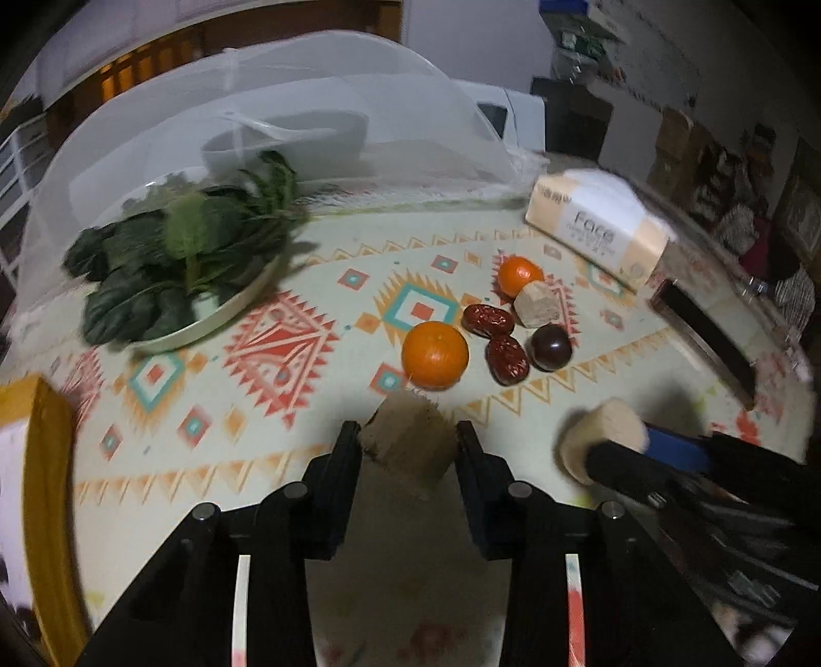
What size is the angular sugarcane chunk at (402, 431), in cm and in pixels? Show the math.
Physical size ~ 3.3 cm
Endpoints: (376, 410), (448, 469)
Apparent size = sqrt((448 - 376)**2 + (469 - 410)**2) = 93 px
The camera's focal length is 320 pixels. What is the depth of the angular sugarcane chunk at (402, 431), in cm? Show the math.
Distance = focal length * physical size / apparent size = 320 * 3.3 / 93 = 11.4 cm
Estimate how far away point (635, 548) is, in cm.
4.7
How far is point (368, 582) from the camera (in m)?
0.103
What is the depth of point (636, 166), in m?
1.568
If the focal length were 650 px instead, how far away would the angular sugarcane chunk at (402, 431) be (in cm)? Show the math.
Distance = focal length * physical size / apparent size = 650 * 3.3 / 93 = 23.1 cm
